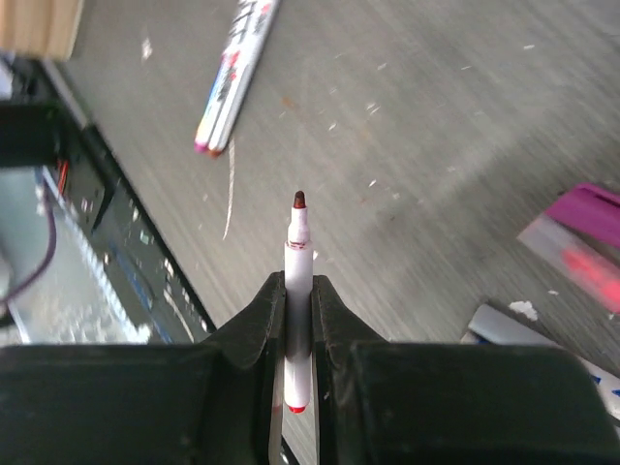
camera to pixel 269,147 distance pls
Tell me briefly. 21.4cm or so.
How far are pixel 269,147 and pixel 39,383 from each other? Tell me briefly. I get 19.2cm.
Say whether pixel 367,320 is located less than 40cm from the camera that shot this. yes
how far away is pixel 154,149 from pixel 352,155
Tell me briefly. About 17.2cm.
